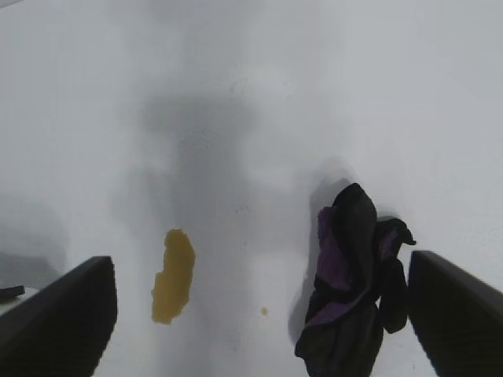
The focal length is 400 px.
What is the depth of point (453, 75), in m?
0.265
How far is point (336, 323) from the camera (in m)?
0.252
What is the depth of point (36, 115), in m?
0.394
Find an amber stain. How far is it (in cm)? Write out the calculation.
Pixel: (171, 287)
Edges: (166, 324), (180, 229)
Size in pixels = √((180 − 166)² + (324 − 229)²) = 96 px
Physical size ≈ 7.7 cm
Distance from the camera = focal length × physical size / size in pixels = 400 × 7.7 / 96 = 32.1 cm
